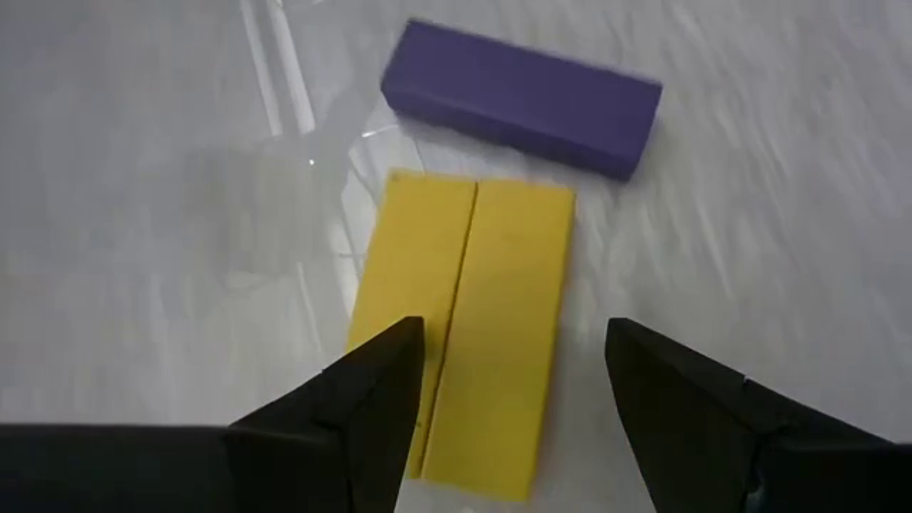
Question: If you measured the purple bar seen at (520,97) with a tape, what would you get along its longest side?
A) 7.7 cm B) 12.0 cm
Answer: A)

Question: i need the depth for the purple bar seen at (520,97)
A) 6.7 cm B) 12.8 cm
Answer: B)

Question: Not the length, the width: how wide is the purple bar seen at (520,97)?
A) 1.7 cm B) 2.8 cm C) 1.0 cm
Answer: B)

